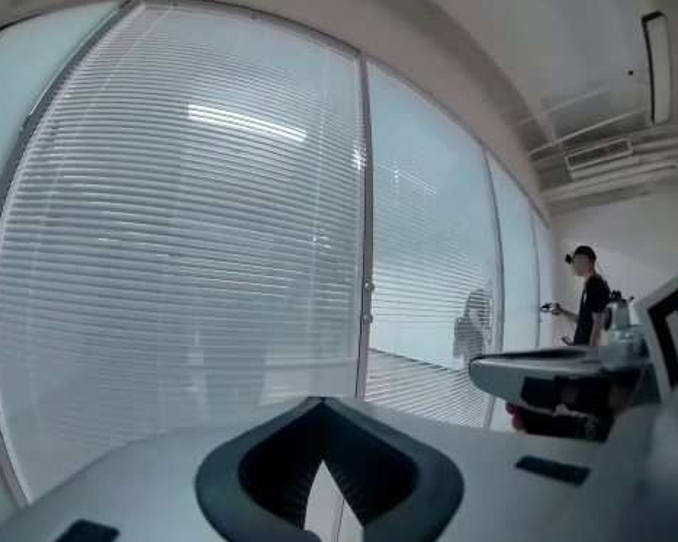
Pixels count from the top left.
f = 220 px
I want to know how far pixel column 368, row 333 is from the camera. 63.0 cm
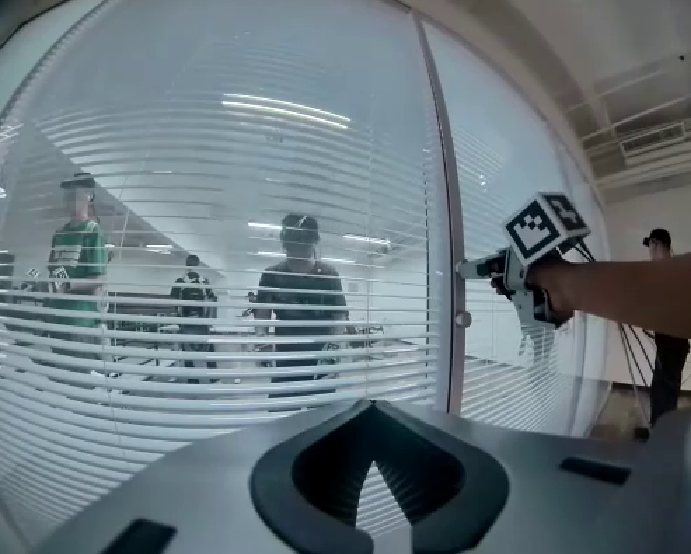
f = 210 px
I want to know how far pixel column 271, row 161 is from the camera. 28.5 cm
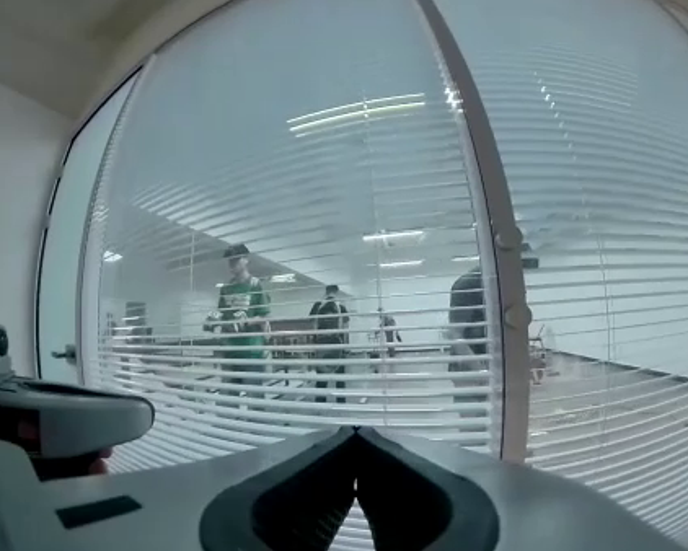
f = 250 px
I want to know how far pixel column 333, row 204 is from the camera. 35.0 cm
